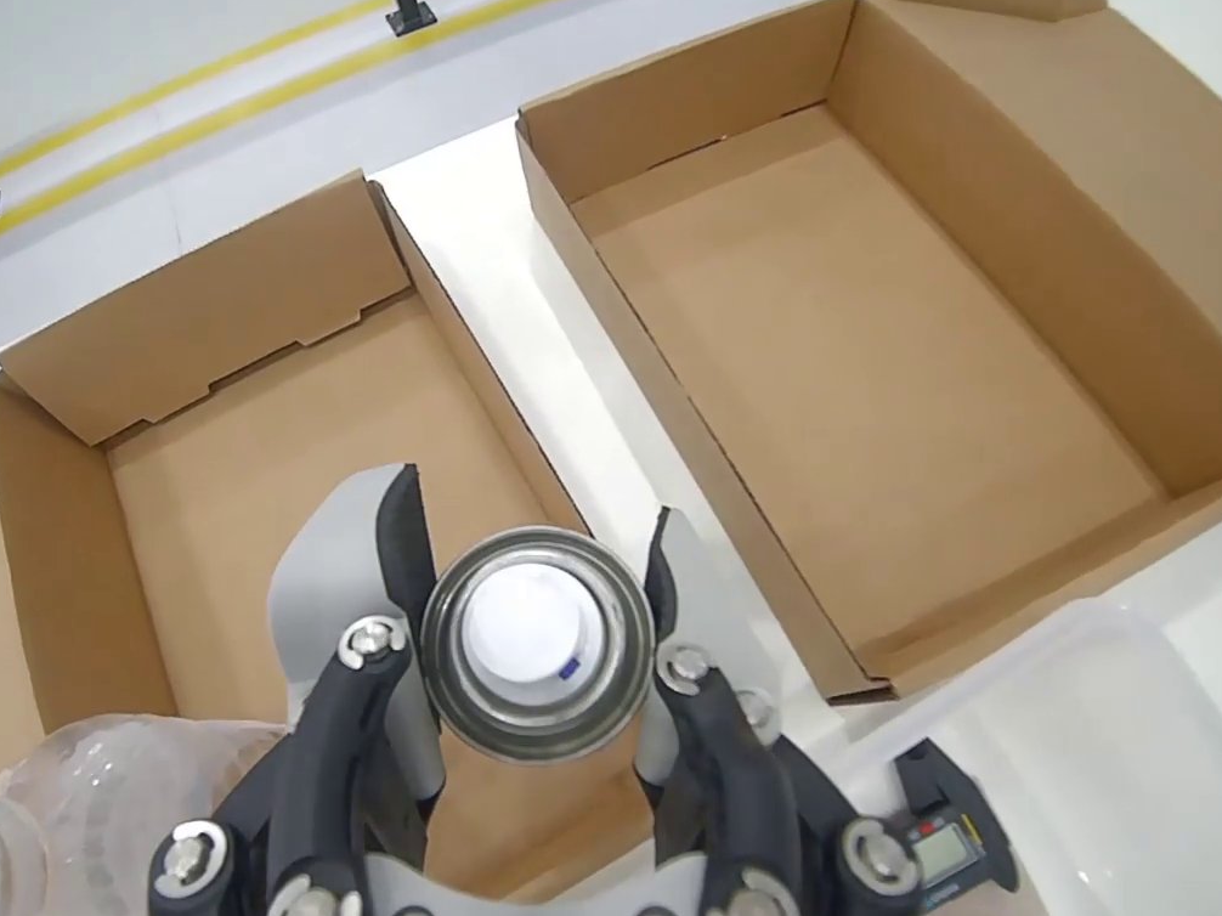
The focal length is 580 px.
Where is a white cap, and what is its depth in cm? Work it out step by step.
Position in the image: (533, 634)
Edges: (533, 563), (533, 706)
Apparent size = 706 − 563 = 143 px
True size ≈ 2.6 cm
Depth = focal length × true size ÷ apparent size = 580 × 2.6 ÷ 143 = 10.5 cm
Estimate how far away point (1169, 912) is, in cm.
21.0
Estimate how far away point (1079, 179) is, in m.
0.247
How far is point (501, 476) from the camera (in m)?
0.293
